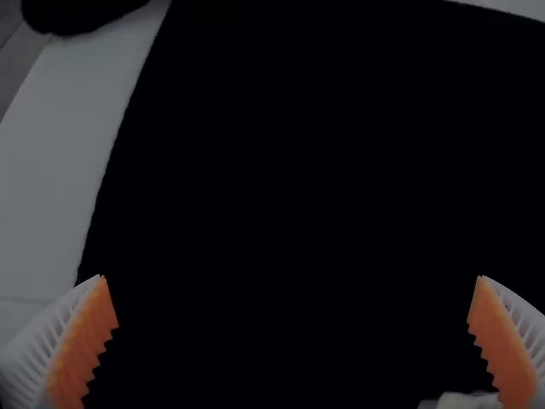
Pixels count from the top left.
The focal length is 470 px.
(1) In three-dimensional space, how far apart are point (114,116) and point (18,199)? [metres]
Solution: 0.148 m
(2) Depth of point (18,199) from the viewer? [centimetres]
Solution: 41.0 cm
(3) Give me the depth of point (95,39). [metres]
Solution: 0.584 m
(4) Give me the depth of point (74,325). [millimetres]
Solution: 96 mm
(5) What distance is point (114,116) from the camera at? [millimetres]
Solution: 483 mm
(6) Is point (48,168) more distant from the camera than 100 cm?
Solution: no
